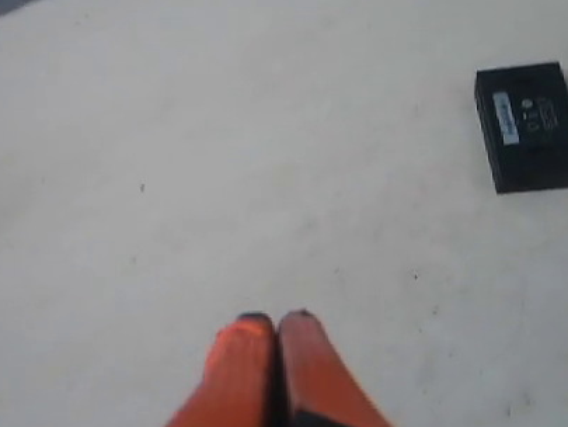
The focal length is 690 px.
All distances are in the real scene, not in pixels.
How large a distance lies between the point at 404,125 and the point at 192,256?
0.170 metres

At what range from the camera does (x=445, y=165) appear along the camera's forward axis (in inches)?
17.94

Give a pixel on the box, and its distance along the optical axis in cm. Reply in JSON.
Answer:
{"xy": [532, 125], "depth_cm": 43.4}

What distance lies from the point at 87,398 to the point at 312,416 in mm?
356

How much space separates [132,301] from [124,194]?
83 millimetres

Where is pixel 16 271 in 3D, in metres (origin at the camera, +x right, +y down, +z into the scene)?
(-0.179, 0.039, 0.463)

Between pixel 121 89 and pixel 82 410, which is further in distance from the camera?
pixel 121 89

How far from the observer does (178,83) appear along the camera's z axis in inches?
20.80

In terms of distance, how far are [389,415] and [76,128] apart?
30.9 cm

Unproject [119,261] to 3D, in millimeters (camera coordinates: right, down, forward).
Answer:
(-108, 32, 455)

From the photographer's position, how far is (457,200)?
1.447ft

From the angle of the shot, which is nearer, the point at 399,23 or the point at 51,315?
the point at 51,315

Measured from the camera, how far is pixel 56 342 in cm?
43.2

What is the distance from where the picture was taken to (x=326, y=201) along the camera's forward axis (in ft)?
1.492

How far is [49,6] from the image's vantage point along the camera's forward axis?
1.962 feet

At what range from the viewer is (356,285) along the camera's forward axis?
421 mm

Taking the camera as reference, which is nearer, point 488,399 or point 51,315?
point 488,399

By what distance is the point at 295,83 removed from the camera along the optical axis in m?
0.511
